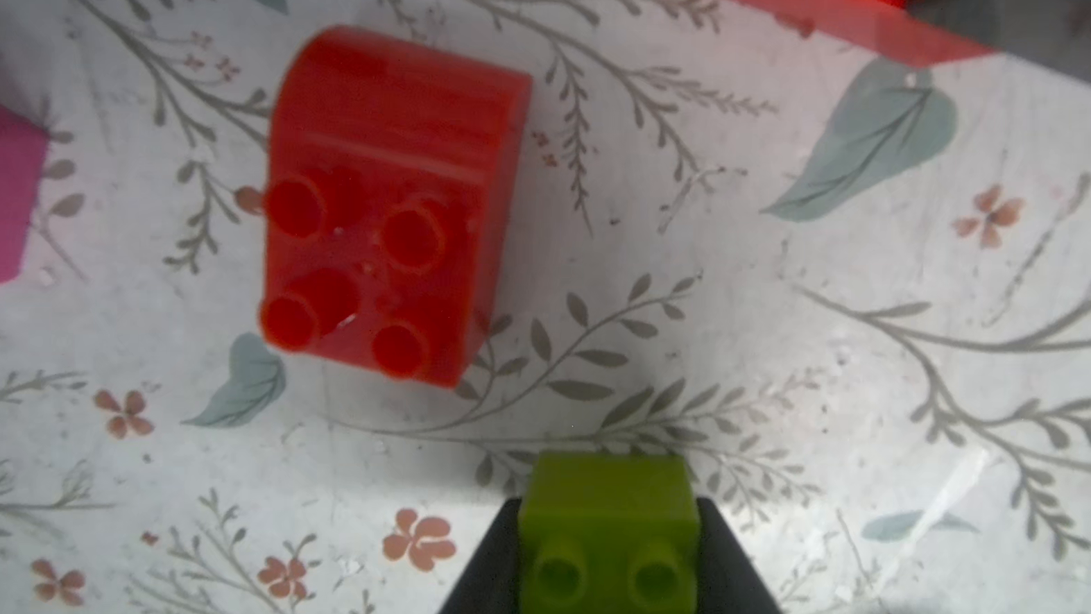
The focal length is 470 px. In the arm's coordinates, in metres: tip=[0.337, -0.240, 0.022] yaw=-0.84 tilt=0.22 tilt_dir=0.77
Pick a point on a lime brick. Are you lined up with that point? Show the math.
Lime brick: pixel (608, 562)
Spot straight below the gripper: (605, 519)
Error right in the picture ≈ 0.001 m
Error up in the picture ≈ 0.007 m, ignoring height (the point only appears below the landing spot because of the viewpoint)
Picture right, in the arm's axes = (cos(yaw), sin(yaw)) = (cos(-0.84), sin(-0.84)) = (0.667, -0.745)
Picture up, in the arm's axes = (-sin(yaw), cos(yaw)) = (0.745, 0.667)
Move = error right × picture right + error up × picture up = 0.001 × (0.667, -0.745) + 0.007 × (0.745, 0.667) = (0.006, 0.004) m
New position = tip + move = (0.337, -0.240) + (0.006, 0.004) = (0.343, -0.236) m
Length of the move = √(0.006² + 0.004²) = 0.007 m
Lined up (within 0.02 m)? 0.007 < 0.02, so yes
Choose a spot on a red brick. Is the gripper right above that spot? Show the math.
Red brick: pixel (385, 201)
Spot straight below the gripper: (605, 519)
Error right in the picture ≈ -0.032 m
Error up in the picture ≈ 0.063 m
Picture right, in the arm's axes = (cos(yaw), sin(yaw)) = (cos(-0.84), sin(-0.84)) = (0.667, -0.745)
Picture up, in the arm's axes = (-sin(yaw), cos(yaw)) = (0.745, 0.667)
Move = error right × picture right + error up × picture up = -0.032 × (0.667, -0.745) + 0.063 × (0.745, 0.667) = (0.026, 0.066) m
New position = tip + move = (0.337, -0.240) + (0.026, 0.066) = (0.363, -0.174) m
Length of the move = √(0.026² + 0.066²) = 0.071 m
Lined up (within 0.02 m)? 0.071 ≥ 0.02, so no
